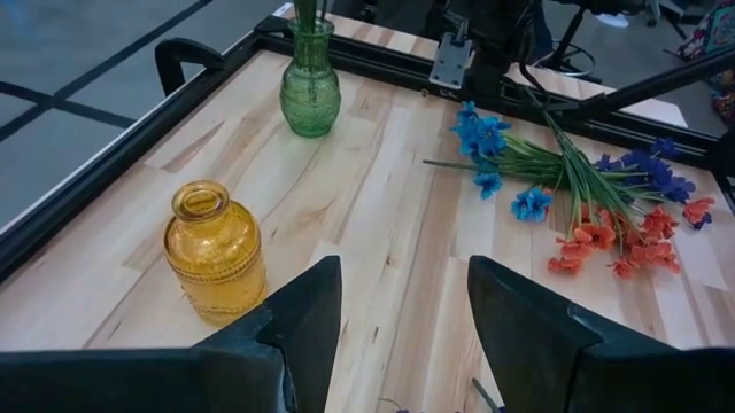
how far do my fingers have to go to hit the green vase located at (310, 84), each way
Measure in metres. Digits only. Positive means right and up and forward.
=> (-0.083, 0.045, 0.367)
how far ahead of the gripper tips is the yellow vase located at (213, 233) along its axis
Measure in metres. Digits only.
=> 0.128
How far should you strafe to line up with the yellow vase located at (213, 233), in metres? Digits only. Count right as positive.
=> -0.115
